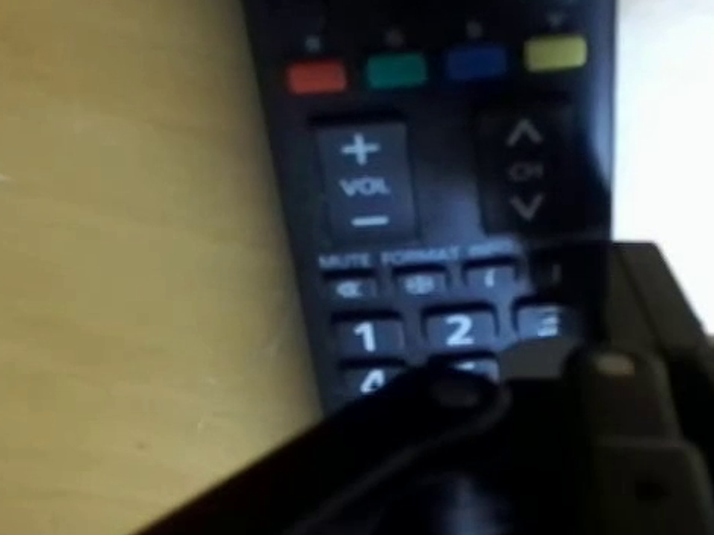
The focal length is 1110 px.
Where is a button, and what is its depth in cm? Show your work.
Location: (362, 148)
Endpoints: (322, 188), (411, 178)
Size in pixels = √((411 - 322)² + (188 - 178)²) = 90 px
True size ≈ 1.3 cm
Depth = focal length · true size / size in pixels = 1110 · 1.3 / 90 = 16.0 cm
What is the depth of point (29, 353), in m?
0.205
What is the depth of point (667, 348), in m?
0.136
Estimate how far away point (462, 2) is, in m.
0.146
